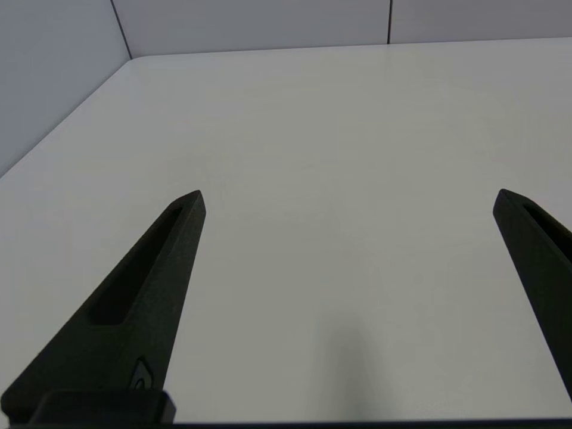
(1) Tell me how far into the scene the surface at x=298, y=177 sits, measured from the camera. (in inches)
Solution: 12.9
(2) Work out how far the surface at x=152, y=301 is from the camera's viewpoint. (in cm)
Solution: 8.9
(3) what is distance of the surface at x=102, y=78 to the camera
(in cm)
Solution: 55.2
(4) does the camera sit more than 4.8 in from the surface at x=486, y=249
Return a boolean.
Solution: True
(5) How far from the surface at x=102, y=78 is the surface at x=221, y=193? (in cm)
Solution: 34.7
